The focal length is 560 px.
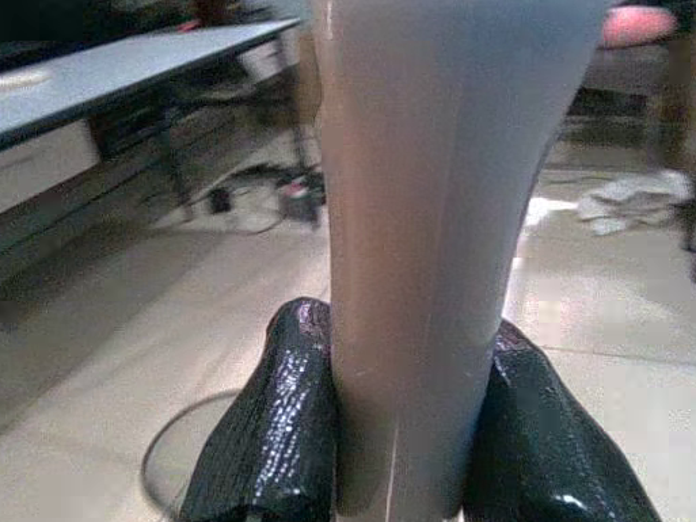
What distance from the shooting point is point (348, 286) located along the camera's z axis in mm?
60

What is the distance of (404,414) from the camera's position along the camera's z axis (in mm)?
64

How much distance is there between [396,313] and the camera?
0.190 ft

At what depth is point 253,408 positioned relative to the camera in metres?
0.063

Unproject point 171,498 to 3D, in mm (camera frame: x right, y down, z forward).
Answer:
(-251, 339, 776)

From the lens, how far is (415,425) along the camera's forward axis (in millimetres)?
65

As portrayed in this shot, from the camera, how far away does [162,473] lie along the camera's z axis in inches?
30.84

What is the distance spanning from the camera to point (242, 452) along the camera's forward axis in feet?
0.190

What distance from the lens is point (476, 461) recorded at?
73 mm

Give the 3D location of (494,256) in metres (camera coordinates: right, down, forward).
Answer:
(0.015, 0.000, 0.056)

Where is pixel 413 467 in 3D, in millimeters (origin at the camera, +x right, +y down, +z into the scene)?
(8, 26, 69)

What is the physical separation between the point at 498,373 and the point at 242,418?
3.3 centimetres

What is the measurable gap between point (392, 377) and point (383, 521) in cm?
2.7

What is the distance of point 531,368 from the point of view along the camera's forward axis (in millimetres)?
71

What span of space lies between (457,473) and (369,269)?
3.4cm

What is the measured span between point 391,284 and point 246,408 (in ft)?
0.075
